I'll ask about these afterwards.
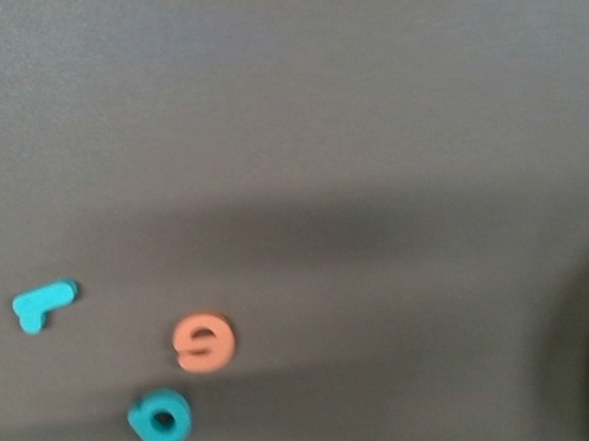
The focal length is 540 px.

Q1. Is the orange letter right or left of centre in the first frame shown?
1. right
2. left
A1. 2

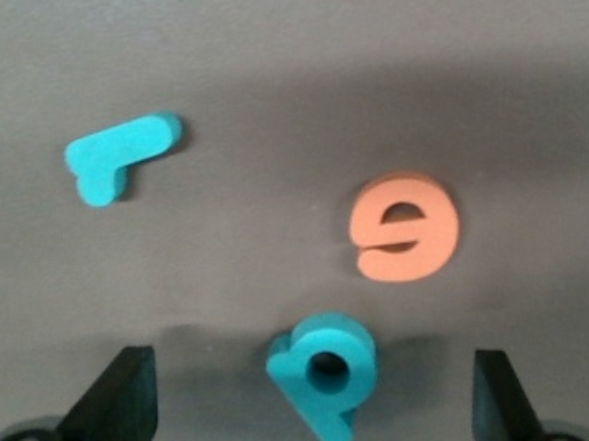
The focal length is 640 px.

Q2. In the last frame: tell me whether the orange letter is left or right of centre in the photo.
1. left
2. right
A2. 2

